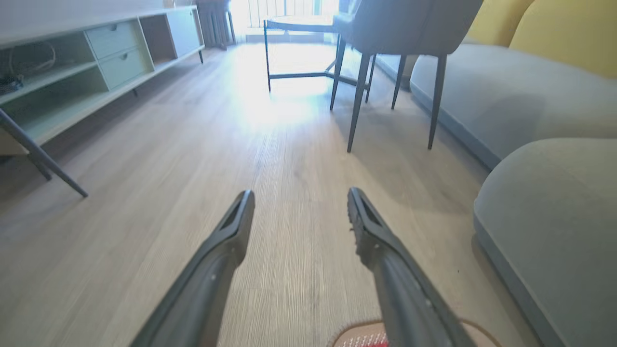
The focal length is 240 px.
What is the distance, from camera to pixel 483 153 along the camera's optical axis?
3.145ft

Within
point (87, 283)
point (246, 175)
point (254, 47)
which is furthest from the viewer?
point (254, 47)

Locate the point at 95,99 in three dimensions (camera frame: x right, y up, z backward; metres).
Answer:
(-1.105, 0.340, -1.188)

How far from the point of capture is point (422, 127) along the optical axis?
1.30 meters

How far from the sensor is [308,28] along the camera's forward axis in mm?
1301

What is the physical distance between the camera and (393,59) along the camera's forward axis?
1.90 meters

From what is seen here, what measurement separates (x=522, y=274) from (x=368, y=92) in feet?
4.83

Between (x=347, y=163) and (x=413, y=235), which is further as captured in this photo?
(x=347, y=163)

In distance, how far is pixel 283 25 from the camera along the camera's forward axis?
1.37m

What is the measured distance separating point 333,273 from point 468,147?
0.88 meters

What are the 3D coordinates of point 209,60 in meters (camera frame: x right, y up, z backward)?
(-1.114, 1.193, -2.666)

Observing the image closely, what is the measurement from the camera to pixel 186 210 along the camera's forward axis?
0.82 meters

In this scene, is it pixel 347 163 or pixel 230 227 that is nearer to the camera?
pixel 230 227

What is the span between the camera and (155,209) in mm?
822

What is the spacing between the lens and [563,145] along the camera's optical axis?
47.7 centimetres

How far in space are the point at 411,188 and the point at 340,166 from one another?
0.29m

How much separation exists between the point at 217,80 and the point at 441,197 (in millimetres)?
1935

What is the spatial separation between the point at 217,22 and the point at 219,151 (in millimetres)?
2921

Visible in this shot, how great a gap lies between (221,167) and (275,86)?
3.546ft

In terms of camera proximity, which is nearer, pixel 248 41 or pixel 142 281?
pixel 142 281

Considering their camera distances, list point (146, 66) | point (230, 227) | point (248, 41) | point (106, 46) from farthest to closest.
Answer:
point (248, 41)
point (146, 66)
point (106, 46)
point (230, 227)

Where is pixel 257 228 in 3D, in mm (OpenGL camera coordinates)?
(-160, -203, -752)

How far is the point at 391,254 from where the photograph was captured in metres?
0.07
